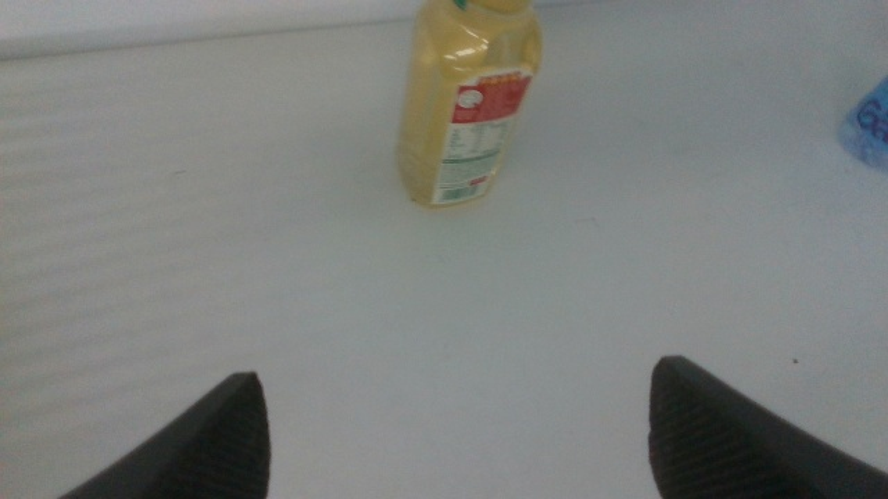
[INFO] required TCP move to reach the yellow bottle at (469,112): 10 mm to the right; 21 mm up; 237 mm forward
